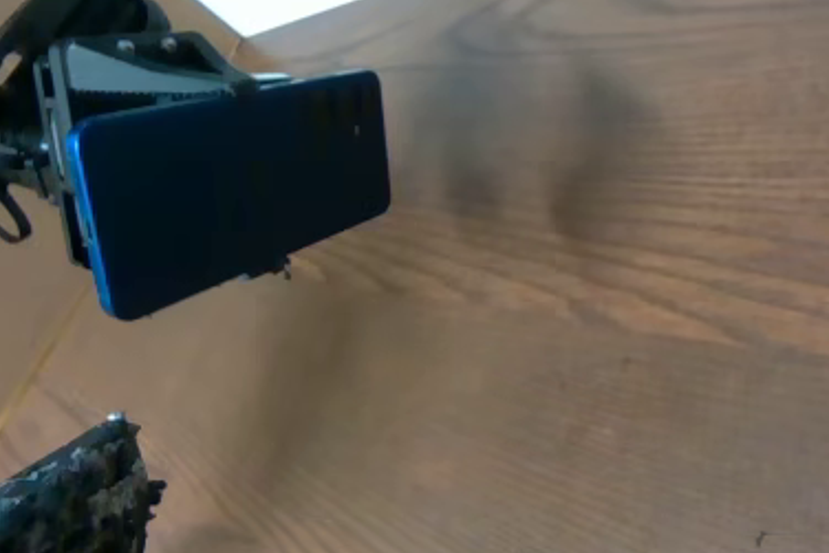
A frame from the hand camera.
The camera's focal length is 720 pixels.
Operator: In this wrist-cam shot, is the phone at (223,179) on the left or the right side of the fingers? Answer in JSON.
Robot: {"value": "left"}
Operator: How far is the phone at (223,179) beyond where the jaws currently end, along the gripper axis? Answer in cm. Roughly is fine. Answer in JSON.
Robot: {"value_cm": 17}
